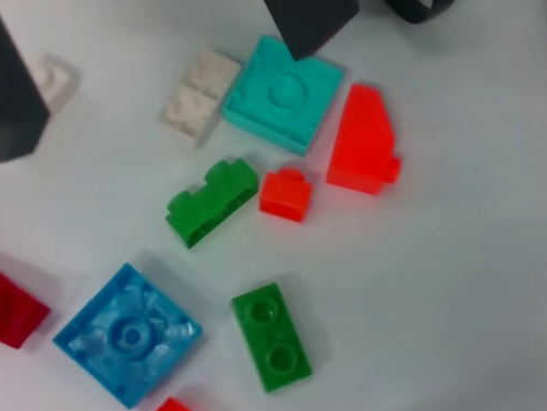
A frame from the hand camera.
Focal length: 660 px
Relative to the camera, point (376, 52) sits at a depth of 0.243 m.
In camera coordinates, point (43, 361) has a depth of 0.208 m.
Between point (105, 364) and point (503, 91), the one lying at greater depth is point (503, 91).
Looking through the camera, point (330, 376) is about 0.209 m away.
